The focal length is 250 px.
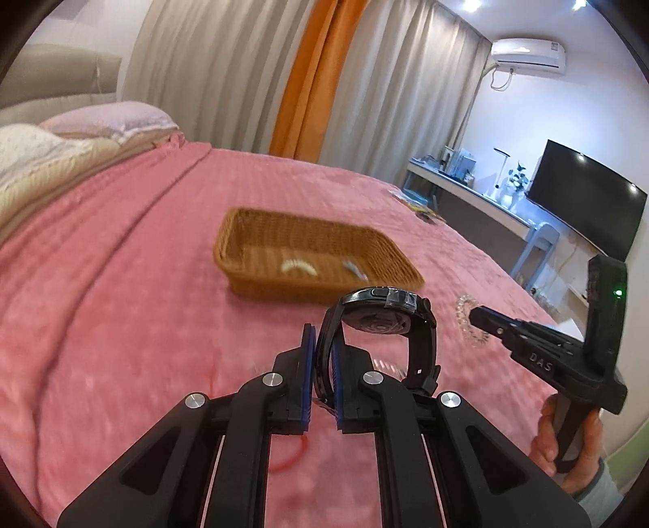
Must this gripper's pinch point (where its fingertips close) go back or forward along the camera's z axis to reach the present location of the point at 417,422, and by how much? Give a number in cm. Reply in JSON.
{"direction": "back", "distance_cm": 6.7}

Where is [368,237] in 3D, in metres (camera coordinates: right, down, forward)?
(0.084, -0.060, 0.468)

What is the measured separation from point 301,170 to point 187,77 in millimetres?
1355

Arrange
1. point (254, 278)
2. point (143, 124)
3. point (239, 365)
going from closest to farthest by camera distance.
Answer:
point (239, 365) → point (254, 278) → point (143, 124)

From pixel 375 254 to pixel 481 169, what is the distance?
7.057 ft

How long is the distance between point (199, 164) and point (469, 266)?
1.00m

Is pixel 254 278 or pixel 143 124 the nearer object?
pixel 254 278

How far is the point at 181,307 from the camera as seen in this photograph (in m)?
0.26

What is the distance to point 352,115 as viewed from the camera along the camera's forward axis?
1.76 m

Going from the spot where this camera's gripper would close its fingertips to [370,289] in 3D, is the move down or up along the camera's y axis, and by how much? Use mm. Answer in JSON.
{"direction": "up", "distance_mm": 25}

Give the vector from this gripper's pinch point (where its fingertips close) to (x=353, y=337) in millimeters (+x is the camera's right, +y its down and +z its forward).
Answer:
(36, 50, 169)

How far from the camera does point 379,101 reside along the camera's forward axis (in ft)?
5.71

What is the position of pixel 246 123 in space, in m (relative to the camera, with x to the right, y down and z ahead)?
(-0.592, -1.110, 1.604)

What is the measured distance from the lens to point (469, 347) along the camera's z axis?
335mm

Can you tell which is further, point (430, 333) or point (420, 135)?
point (420, 135)

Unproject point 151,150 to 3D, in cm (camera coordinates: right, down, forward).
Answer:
(-68.5, -47.1, 73.3)

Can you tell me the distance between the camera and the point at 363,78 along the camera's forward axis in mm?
1598

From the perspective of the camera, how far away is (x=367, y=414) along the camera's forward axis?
66 mm

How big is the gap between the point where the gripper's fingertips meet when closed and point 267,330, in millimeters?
159

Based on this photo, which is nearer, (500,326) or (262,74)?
(500,326)

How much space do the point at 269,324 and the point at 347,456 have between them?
170 mm

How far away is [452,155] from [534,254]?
1225 mm

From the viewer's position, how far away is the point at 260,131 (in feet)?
5.52

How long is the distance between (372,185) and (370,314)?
1251 millimetres

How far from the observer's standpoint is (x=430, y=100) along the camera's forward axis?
5.918 feet

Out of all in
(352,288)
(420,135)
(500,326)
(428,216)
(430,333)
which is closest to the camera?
(430,333)

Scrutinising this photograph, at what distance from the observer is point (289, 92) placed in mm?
1562
